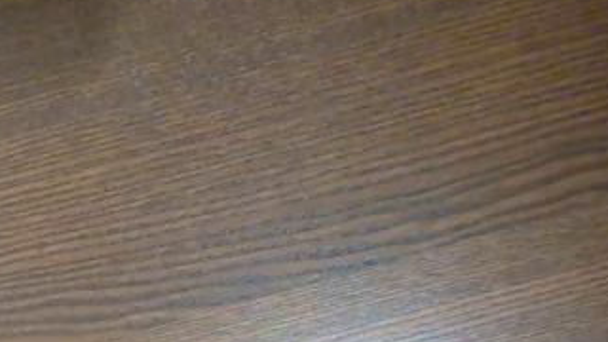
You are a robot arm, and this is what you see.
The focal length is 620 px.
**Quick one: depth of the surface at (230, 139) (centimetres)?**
Roughly 23.9 centimetres

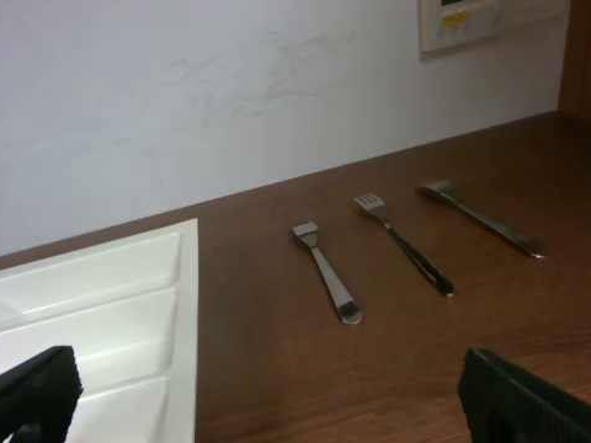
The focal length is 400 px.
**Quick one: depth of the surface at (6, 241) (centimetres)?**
Roughly 58.2 centimetres

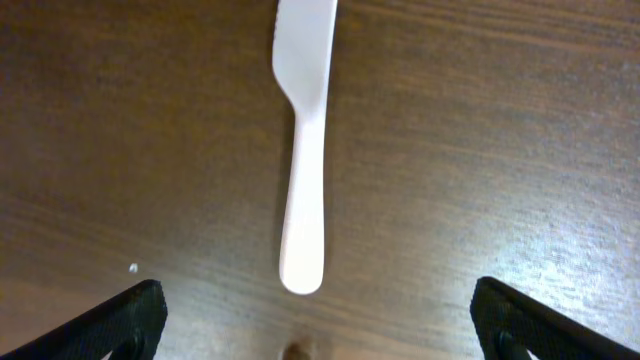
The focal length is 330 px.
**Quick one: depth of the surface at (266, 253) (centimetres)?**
Roughly 16.8 centimetres

